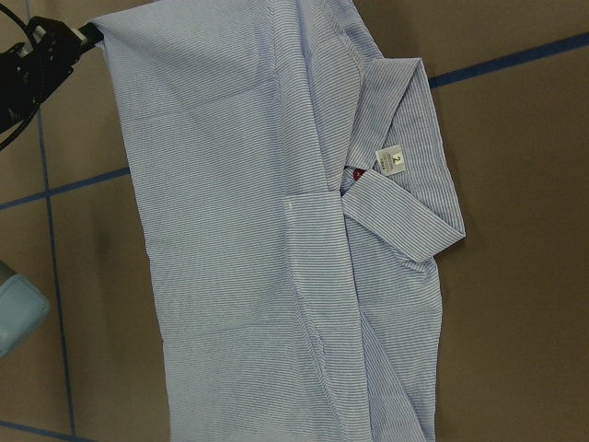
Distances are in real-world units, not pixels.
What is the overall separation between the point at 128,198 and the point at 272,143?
25.0cm

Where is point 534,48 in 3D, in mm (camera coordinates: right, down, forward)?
(191, -137, 340)

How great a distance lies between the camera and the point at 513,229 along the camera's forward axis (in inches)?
13.88

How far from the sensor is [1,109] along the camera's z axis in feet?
1.32

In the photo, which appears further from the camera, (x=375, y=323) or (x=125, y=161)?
(x=125, y=161)

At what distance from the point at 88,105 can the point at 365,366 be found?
534mm

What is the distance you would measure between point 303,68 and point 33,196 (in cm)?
53.4

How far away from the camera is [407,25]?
1.287 ft

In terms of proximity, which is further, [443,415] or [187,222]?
[187,222]

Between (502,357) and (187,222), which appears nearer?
(502,357)

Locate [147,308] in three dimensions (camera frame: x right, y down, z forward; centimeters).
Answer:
(-20.1, 12.1, 57.8)

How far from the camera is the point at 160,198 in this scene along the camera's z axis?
0.55 meters

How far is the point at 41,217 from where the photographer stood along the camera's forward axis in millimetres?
698

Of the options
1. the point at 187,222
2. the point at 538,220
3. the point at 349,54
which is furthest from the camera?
the point at 187,222

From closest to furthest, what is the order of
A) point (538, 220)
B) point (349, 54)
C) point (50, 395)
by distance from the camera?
point (538, 220) < point (349, 54) < point (50, 395)

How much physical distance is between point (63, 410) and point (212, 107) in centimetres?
54.7

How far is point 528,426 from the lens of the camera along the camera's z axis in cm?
35.3

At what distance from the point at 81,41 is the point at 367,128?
33.0 centimetres

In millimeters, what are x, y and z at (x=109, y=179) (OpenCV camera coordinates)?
(-268, -58, 611)

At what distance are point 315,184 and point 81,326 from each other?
0.46 metres

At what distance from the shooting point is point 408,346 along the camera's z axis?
1.274 ft

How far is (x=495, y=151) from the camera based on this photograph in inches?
14.04

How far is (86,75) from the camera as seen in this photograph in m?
0.63
